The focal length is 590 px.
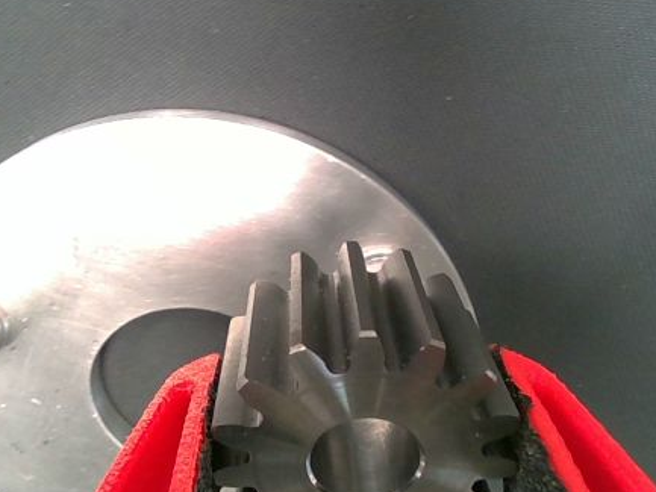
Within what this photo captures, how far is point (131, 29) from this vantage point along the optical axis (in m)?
0.110

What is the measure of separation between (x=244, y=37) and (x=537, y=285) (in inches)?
3.36

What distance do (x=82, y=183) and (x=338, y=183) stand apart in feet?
0.171

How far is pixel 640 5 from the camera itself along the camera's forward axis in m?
0.112

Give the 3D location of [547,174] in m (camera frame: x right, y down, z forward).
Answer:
(0.047, -0.015, 0.126)

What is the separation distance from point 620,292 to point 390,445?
0.082 metres

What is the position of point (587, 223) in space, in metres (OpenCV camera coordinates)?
(0.057, -0.005, 0.131)

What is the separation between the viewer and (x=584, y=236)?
13.2 centimetres

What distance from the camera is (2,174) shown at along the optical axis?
115 millimetres

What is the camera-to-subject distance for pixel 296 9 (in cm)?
11.0

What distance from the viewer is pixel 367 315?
0.077 metres

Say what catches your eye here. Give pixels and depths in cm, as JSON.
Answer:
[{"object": "gear", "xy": [353, 409], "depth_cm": 7.6}]

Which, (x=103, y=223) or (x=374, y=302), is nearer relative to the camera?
(x=374, y=302)

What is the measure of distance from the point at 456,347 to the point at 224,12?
0.246 ft

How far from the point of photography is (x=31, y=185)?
0.116 m

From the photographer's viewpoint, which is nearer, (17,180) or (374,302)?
(374,302)

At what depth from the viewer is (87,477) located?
0.152 meters
